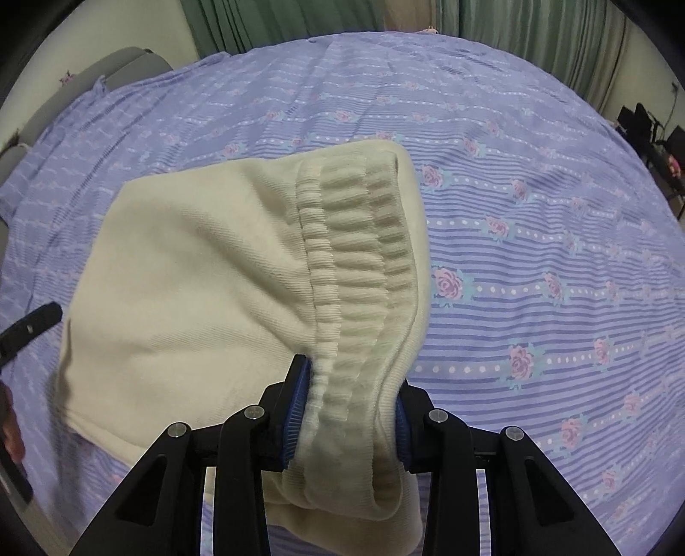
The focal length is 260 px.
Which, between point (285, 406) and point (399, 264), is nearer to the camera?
point (285, 406)

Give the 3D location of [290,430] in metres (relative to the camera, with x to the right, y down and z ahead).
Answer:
(-0.017, 0.043, 0.074)

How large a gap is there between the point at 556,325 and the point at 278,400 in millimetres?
177

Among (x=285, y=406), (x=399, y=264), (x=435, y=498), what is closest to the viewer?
(x=435, y=498)

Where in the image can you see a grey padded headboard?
(115, 72)

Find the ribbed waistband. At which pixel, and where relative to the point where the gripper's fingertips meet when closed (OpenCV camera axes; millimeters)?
(355,256), offset (3, -53, -11)

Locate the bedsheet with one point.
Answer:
(534, 213)

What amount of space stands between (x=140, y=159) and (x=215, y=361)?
0.39 meters

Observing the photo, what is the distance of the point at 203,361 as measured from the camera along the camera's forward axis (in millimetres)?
130

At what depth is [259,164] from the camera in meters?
0.14

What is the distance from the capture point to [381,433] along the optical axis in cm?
8.4

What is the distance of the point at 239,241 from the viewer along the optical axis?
0.13 m

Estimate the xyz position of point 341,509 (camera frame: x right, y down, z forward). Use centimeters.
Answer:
(-0.1, 8.6, 8.0)

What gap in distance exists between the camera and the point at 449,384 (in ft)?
0.44

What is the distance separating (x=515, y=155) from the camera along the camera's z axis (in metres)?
0.20

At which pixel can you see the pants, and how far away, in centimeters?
(184, 278), 14.1 centimeters

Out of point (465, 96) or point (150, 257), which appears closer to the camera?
point (150, 257)

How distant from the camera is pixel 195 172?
5.81 inches

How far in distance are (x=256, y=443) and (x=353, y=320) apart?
6.4cm

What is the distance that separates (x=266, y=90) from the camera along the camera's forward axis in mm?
307

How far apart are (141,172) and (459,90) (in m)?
0.47
